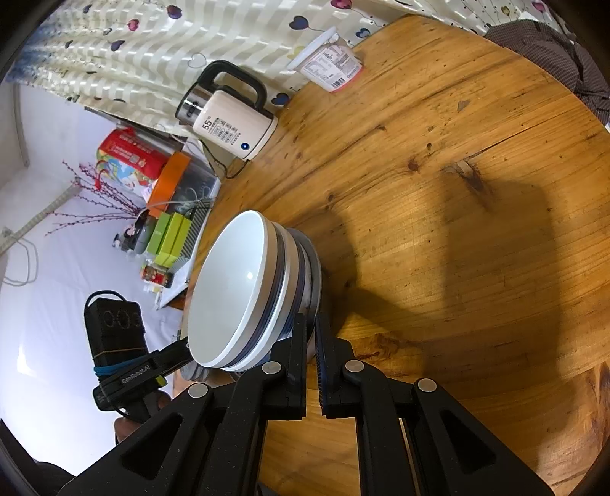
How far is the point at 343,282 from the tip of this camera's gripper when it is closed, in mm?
57

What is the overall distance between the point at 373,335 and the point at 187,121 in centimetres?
58.9

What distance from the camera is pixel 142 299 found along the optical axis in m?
1.080

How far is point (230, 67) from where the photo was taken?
1.221ft

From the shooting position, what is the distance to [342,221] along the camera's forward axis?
0.656ft

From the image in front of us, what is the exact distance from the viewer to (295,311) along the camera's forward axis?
0.122 meters

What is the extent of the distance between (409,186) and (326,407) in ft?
0.501

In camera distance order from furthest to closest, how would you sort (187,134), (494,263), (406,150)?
(187,134)
(406,150)
(494,263)

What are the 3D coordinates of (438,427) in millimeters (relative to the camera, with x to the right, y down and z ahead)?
(36, 45, 43)

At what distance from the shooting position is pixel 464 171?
0.122m

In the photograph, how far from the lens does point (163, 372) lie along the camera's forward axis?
154 millimetres

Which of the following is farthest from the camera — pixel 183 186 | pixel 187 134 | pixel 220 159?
pixel 183 186

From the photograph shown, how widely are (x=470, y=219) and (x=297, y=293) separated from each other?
0.110 m

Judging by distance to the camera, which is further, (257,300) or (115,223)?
(115,223)

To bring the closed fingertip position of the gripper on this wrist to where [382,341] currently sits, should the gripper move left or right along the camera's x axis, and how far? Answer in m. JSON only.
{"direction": "right", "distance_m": 0.047}

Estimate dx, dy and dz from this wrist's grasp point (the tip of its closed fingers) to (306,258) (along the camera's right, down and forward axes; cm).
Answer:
(0.0, -3.7, 0.6)

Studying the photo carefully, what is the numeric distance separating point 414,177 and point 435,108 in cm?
8.1

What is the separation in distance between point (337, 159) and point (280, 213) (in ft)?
0.332

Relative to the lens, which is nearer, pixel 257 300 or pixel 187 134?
pixel 257 300

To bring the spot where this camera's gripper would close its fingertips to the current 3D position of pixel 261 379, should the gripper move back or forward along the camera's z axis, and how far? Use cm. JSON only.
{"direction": "back", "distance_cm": 5.8}

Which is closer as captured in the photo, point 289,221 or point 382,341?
point 382,341

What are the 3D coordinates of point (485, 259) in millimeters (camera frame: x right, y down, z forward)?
(97, 0, 98)

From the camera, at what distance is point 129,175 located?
2.223ft

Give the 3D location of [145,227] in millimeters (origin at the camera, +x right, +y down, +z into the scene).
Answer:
(-557, -111, 684)

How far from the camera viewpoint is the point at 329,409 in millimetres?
64

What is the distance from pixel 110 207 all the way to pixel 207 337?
1.212 m

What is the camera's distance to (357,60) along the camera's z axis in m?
0.279
